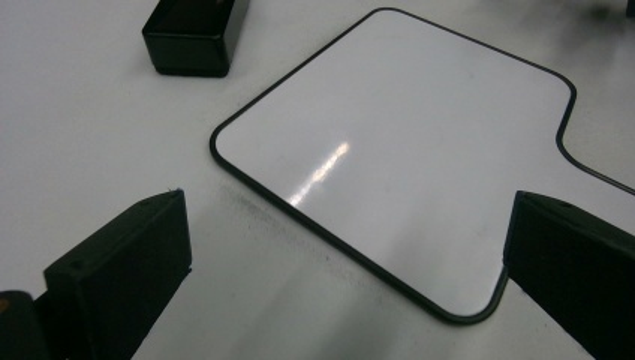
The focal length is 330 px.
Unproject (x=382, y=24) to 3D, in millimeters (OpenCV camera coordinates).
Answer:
(52, -123, 257)

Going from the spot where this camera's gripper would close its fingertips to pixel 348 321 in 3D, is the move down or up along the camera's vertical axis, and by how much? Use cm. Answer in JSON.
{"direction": "down", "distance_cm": 5.0}

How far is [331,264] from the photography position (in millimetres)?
146

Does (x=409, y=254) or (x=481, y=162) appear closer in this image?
(x=409, y=254)

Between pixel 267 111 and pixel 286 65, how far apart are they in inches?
2.02

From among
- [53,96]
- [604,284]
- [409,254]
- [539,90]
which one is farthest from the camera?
[539,90]

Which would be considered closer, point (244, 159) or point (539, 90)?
point (244, 159)

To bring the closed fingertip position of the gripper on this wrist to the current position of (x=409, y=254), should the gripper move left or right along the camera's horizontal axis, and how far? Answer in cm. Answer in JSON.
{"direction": "right", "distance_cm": 3.2}

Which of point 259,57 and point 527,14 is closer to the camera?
point 259,57

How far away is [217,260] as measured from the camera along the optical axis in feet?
0.473

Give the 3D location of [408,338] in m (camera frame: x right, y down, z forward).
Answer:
(0.036, 0.063, 0.130)

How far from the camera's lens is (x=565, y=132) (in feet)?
0.662

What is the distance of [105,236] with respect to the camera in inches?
2.56

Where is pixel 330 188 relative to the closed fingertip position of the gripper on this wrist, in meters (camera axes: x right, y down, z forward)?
(-0.003, -0.003, 0.052)

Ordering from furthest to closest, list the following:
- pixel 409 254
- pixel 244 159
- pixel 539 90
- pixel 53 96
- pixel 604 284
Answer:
pixel 539 90 > pixel 53 96 > pixel 244 159 > pixel 409 254 > pixel 604 284

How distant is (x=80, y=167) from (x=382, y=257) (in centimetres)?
16.0

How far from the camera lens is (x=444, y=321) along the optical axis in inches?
5.23

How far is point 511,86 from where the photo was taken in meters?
0.221

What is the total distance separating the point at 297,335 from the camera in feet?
0.422

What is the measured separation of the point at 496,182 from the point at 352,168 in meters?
0.077

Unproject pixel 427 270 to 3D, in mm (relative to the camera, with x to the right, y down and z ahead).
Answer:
(48, 40, 143)

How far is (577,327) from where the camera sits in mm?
69

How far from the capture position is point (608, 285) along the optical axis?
62 millimetres

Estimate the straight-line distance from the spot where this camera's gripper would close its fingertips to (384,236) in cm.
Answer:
4.7

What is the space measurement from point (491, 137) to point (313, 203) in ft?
0.380

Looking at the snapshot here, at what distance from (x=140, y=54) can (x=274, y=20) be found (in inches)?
4.12

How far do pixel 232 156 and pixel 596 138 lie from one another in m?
0.221
